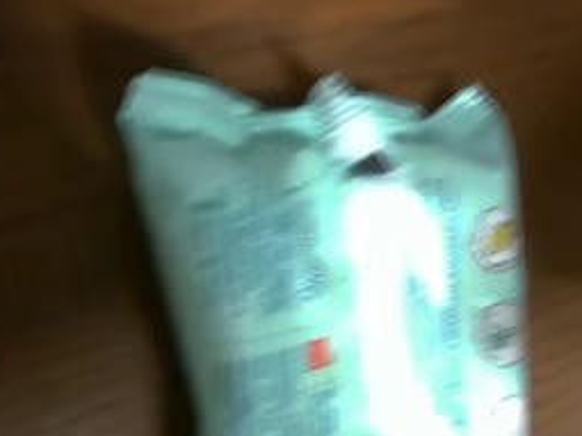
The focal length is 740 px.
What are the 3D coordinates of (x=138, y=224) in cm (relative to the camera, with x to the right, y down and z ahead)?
(-2.8, 0.1, 13.8)

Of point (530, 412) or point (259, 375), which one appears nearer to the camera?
point (259, 375)

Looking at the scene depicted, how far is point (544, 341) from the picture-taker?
0.18m

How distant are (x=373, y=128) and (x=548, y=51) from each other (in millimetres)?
77

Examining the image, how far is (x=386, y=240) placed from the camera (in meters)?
0.13

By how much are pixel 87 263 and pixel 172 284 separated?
1.7 cm

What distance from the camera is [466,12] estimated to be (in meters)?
0.18

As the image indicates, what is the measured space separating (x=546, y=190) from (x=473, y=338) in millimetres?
61

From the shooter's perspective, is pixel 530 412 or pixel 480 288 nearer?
pixel 480 288

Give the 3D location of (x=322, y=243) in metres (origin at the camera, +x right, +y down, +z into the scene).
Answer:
(0.006, 0.005, 0.129)

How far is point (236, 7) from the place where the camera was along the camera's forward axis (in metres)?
0.15

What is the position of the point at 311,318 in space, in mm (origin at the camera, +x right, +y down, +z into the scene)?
(4, 18, 128)

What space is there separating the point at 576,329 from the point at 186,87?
0.12 metres

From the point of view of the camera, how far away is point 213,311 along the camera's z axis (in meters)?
0.12

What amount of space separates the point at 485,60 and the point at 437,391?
3.34 inches

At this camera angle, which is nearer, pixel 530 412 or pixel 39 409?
pixel 39 409

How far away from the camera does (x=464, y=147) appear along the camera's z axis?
149 millimetres

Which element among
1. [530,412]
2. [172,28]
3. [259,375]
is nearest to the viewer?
[259,375]

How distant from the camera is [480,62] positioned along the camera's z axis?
180 millimetres

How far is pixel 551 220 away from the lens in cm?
18.7

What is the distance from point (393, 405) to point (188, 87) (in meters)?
0.07

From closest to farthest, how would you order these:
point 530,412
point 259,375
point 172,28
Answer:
1. point 259,375
2. point 172,28
3. point 530,412

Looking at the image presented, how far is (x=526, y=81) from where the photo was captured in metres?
0.19
